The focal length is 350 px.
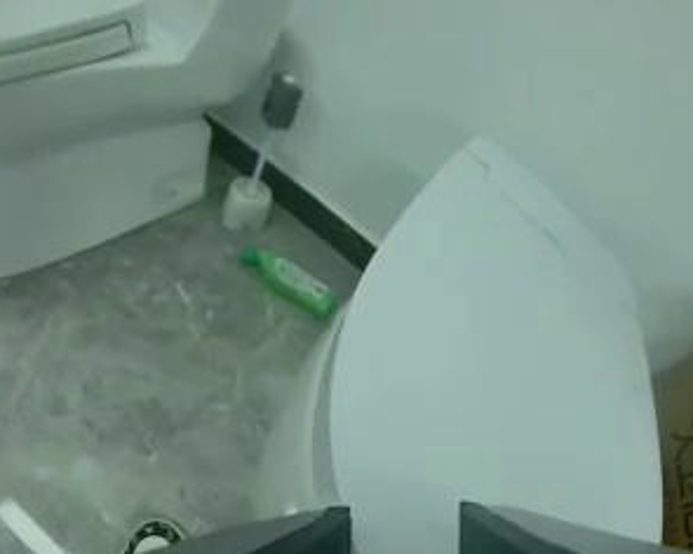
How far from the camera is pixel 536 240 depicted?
16.25 inches

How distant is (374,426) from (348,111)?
79.3 centimetres

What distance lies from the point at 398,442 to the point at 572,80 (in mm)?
727

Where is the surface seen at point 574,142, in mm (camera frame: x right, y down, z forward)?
(436, -283, 606)

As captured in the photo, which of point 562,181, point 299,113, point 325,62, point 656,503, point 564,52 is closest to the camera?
point 656,503

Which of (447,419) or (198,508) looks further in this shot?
(198,508)

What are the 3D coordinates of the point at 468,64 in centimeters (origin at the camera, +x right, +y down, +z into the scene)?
(22.8, -43.2, 64.3)

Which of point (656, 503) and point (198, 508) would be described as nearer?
point (656, 503)

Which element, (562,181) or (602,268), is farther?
(562,181)

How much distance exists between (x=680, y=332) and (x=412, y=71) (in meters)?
0.86

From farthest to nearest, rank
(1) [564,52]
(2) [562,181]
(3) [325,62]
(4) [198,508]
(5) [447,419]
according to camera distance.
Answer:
(3) [325,62] → (2) [562,181] → (1) [564,52] → (4) [198,508] → (5) [447,419]

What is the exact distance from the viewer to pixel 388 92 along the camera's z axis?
74.6 centimetres

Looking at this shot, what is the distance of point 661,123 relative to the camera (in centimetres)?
50.3

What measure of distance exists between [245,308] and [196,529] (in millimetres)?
433

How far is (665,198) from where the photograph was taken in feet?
1.80

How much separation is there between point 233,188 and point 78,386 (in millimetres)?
537

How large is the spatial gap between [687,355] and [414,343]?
912mm

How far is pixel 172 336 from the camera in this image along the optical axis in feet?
2.09

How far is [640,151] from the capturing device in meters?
0.55

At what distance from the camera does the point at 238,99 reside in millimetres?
923

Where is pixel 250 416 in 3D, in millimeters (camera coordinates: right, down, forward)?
(-177, 244, 597)

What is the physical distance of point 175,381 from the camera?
584 mm

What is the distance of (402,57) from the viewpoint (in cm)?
69.6
